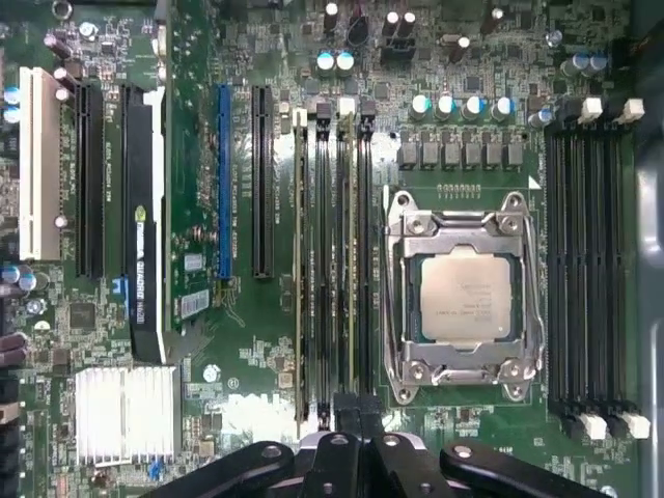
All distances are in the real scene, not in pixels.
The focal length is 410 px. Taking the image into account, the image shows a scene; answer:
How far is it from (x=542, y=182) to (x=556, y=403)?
0.109m

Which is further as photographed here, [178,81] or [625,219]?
[625,219]

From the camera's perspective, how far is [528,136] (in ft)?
0.668

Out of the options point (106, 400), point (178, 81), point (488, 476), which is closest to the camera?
point (488, 476)

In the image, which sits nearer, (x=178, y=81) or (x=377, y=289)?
(x=178, y=81)

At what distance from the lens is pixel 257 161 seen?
196 mm

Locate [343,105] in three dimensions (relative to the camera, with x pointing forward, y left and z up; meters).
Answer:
(0.182, -0.006, 0.066)

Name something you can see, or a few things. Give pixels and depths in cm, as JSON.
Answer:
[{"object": "motherboard", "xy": [260, 343], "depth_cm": 19.8}, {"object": "CPU socket", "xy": [464, 294], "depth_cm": 19.4}]

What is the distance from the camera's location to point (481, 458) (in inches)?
3.97

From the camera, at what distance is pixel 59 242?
193mm

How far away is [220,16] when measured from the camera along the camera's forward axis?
19.6cm

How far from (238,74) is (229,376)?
14.6 cm

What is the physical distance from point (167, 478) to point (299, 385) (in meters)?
0.078

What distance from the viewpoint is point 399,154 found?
0.199 meters

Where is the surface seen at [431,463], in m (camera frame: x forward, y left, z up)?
(0.098, -0.024, -0.050)

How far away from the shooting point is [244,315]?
0.649 ft

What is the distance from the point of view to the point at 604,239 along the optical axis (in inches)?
8.01

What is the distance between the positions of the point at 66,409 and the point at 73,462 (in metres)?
0.025
